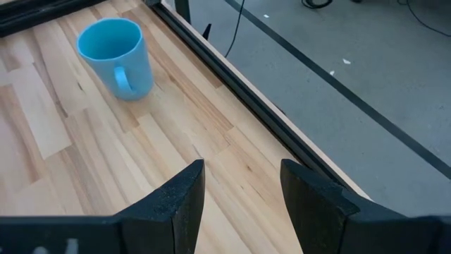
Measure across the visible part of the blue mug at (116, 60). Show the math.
True size ≈ 8.4 cm
Edge pixels: (99, 76), (143, 38)
Size in pixels = √((143 - 99)² + (76 - 38)²) = 58 px
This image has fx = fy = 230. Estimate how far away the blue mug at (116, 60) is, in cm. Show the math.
Depth = focal length · true size / size in pixels = 230 · 8.4 / 58 = 33.3 cm
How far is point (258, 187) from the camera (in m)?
0.317
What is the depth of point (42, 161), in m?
0.324
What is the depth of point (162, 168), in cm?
32.5
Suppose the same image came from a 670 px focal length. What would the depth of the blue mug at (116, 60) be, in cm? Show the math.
Depth = focal length · true size / size in pixels = 670 · 8.4 / 58 = 97.0 cm
